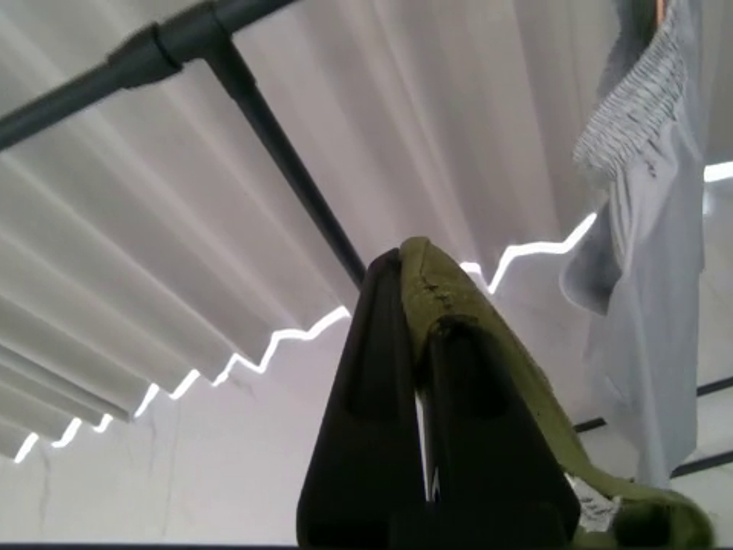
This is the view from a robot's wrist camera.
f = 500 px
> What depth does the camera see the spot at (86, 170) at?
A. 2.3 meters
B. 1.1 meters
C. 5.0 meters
B
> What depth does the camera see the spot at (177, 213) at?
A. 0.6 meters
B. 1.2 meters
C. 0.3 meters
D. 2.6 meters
B
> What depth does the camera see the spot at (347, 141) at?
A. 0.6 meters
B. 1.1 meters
B
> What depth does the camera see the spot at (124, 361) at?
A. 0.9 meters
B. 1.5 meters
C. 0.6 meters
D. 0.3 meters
B
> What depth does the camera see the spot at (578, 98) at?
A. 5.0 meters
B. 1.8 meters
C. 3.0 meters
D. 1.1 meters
D
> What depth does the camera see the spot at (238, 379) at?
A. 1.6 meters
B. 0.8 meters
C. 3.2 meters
A
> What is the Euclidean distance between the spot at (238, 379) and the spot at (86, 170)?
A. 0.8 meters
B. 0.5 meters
A
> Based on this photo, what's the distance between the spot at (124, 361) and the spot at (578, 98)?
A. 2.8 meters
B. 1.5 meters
B
